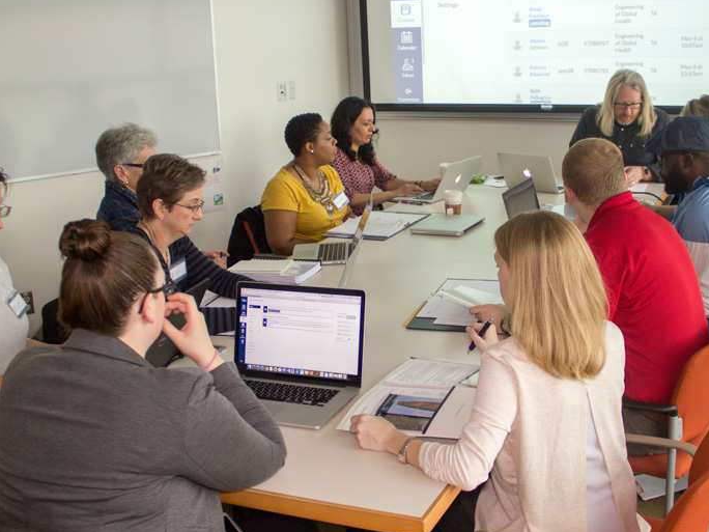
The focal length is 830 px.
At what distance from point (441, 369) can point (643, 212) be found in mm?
755

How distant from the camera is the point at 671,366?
2.28 metres

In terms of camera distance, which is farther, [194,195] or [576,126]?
[576,126]

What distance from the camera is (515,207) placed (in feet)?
12.1

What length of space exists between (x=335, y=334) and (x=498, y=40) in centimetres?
435

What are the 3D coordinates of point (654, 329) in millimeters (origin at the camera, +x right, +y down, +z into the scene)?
(838, 176, 2285)

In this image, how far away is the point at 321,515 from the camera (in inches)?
62.0

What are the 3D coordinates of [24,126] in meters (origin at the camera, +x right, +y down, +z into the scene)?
(-1.56, -0.66, 4.04)

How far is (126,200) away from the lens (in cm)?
318

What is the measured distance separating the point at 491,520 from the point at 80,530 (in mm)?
818

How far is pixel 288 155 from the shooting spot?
5.93 meters

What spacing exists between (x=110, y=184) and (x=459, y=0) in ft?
11.6

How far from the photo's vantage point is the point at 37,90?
4088mm

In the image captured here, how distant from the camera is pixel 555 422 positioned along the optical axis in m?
1.60

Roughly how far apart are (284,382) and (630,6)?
433cm

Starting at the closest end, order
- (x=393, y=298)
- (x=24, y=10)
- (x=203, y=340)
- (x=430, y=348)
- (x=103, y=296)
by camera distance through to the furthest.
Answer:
(x=103, y=296) → (x=203, y=340) → (x=430, y=348) → (x=393, y=298) → (x=24, y=10)

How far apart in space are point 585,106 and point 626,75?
1.08m

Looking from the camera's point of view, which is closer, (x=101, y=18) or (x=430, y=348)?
(x=430, y=348)

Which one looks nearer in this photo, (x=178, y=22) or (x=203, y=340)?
(x=203, y=340)

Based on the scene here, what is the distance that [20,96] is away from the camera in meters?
4.01

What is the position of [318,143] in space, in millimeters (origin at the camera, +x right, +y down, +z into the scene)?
(-169, -584, 4028)

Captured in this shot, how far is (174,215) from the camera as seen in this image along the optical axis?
2688 mm

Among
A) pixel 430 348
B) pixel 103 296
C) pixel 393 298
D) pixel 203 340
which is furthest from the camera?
pixel 393 298
